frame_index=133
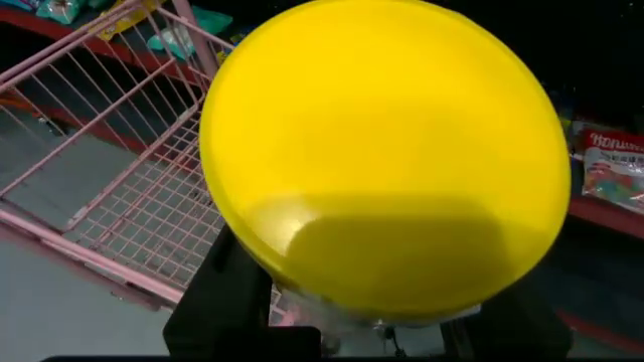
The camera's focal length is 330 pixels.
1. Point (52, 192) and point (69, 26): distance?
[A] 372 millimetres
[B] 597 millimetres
B
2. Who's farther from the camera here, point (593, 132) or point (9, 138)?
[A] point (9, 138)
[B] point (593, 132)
A
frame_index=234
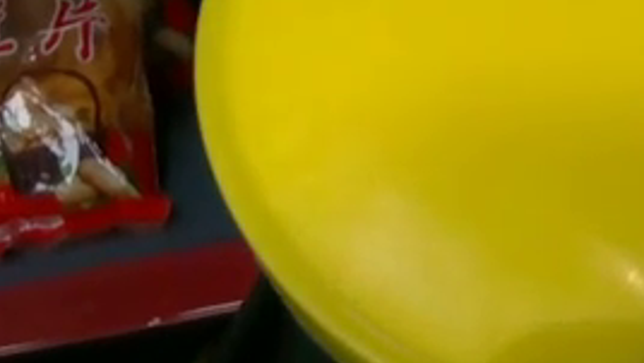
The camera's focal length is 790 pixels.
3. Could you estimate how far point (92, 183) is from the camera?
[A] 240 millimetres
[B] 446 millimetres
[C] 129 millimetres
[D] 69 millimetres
B
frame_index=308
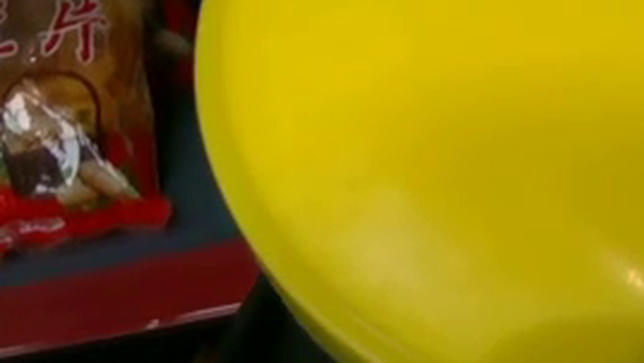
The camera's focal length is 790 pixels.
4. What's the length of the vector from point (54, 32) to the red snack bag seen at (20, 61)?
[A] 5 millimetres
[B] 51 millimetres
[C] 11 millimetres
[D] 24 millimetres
D
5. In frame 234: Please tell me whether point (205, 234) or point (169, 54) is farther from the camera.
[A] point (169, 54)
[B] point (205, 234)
A
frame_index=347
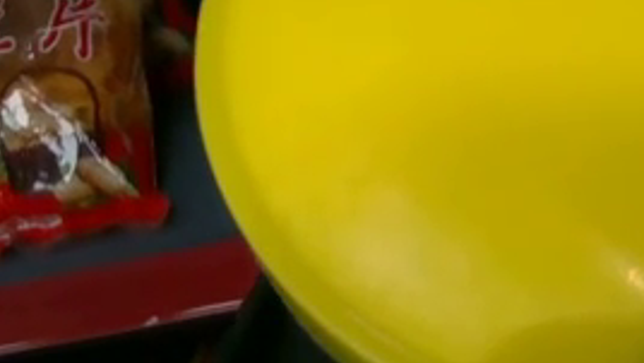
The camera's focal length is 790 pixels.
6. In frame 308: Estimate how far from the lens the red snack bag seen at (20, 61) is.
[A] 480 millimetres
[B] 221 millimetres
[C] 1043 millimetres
A
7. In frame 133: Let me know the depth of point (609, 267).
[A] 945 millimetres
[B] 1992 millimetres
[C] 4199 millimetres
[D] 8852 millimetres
A
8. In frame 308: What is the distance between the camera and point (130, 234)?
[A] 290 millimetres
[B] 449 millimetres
B
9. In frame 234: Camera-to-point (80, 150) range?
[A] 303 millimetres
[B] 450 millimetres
B
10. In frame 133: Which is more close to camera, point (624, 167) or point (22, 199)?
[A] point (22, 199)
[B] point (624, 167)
B
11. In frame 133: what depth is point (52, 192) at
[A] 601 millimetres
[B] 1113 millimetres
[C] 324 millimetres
B
